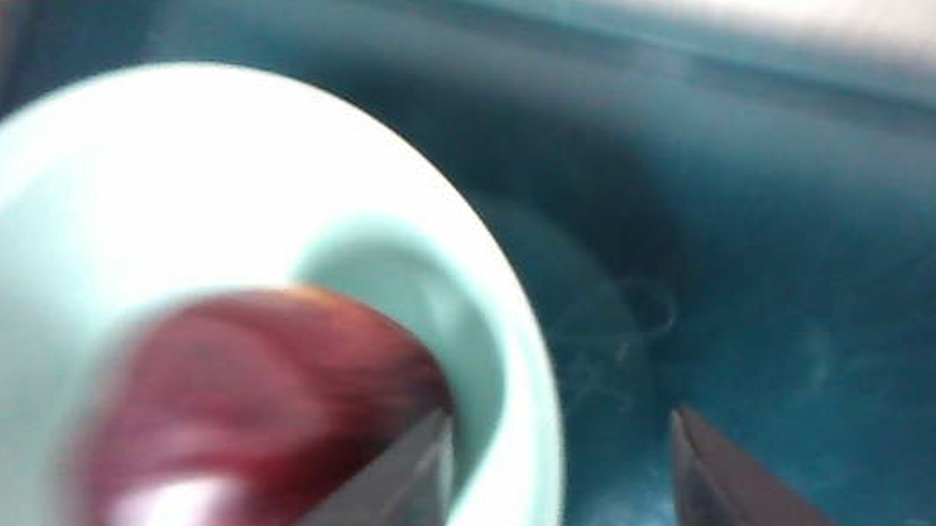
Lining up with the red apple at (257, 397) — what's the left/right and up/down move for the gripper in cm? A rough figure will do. Left 5 cm, up 0 cm
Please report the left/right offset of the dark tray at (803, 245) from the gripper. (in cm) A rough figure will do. Right 5 cm
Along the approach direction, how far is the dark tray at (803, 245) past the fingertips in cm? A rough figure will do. 6 cm
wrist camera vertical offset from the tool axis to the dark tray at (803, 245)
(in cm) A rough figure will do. Up 1 cm
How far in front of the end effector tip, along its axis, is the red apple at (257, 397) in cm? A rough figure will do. 1 cm
